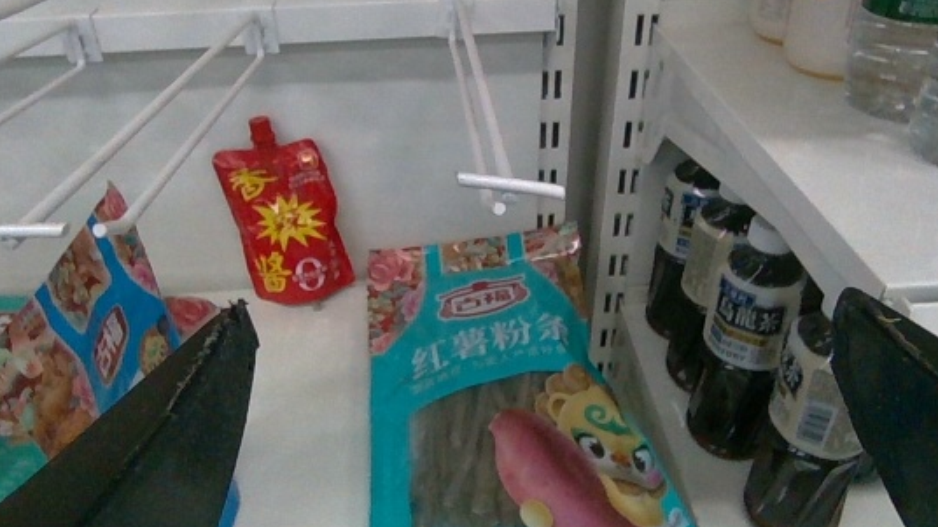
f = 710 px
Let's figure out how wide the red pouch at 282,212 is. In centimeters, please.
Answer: Around 9.1cm across.
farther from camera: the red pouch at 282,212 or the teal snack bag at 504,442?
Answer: The red pouch is further away.
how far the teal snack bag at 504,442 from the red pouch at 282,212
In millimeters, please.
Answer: 285mm
